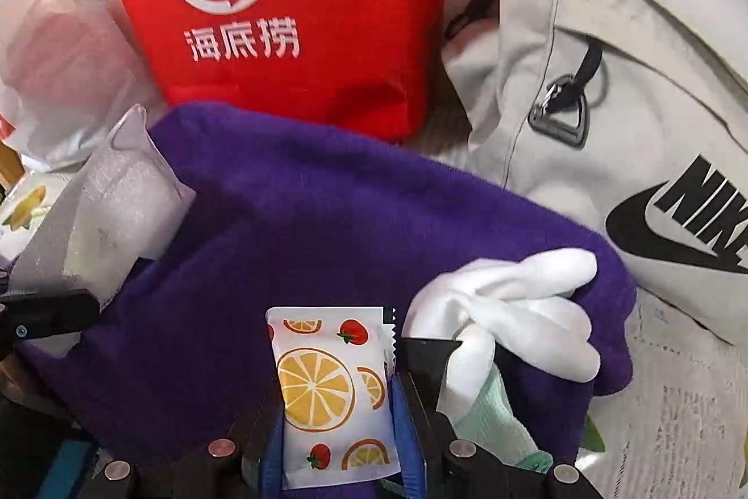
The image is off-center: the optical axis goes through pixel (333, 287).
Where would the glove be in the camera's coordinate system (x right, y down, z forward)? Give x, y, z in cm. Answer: 7.0, 0.5, 12.7
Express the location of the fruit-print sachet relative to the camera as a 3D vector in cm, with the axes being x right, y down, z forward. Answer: -0.3, 3.2, 10.6
